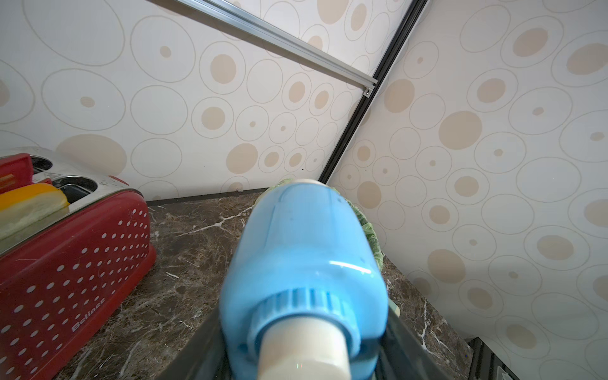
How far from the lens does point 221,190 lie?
688 millimetres

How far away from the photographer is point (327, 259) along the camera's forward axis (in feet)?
0.210

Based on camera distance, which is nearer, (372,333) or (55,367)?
(372,333)

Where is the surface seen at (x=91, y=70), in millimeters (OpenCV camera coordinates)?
(-351, -187, 354)

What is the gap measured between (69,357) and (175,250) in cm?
20.2

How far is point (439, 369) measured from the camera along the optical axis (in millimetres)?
59

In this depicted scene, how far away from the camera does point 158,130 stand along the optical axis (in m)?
0.474

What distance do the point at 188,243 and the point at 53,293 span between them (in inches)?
10.34

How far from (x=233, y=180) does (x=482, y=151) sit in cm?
74.4

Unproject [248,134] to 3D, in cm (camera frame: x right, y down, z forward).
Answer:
(-15.6, -15.1, 62.2)

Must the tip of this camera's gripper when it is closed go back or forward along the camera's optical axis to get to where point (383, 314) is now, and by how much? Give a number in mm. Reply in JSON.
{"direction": "back", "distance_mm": 28}

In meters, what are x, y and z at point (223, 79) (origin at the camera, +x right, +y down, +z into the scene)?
(-0.180, -0.237, 0.489)

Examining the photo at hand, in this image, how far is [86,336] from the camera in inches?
11.47

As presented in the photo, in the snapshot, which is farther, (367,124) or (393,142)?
(367,124)

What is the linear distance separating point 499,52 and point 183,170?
0.887m

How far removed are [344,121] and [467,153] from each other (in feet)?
1.385

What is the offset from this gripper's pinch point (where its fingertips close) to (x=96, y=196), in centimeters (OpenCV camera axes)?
(-25.4, -4.2, 16.6)

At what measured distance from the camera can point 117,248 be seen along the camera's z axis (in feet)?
0.957

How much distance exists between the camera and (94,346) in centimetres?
30.4

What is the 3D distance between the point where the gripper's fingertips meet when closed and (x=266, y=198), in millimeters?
50

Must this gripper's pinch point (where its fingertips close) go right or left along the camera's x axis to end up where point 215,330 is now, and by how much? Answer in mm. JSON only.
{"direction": "left", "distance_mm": 30}

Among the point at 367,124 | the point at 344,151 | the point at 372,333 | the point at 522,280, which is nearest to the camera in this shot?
the point at 372,333

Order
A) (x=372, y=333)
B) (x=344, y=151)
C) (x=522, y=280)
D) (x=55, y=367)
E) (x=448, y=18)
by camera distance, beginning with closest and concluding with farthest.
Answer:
(x=372, y=333), (x=55, y=367), (x=522, y=280), (x=448, y=18), (x=344, y=151)

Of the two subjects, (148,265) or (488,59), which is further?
(488,59)

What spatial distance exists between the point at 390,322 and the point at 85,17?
51.5 cm

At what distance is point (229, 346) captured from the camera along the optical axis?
0.231ft

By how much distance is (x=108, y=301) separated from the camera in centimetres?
31.7
